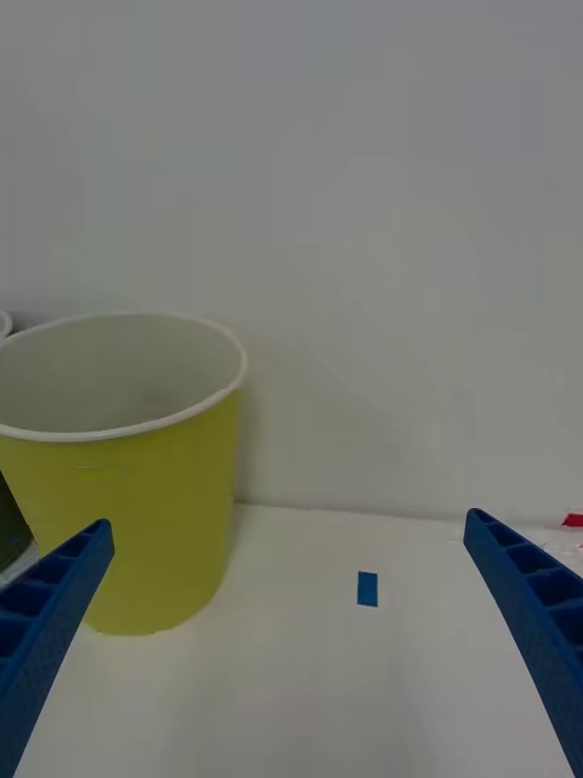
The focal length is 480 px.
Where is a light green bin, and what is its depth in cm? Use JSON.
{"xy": [147, 524], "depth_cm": 33.7}
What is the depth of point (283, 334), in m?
0.45
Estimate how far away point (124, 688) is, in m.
0.37
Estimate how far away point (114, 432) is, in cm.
28.0
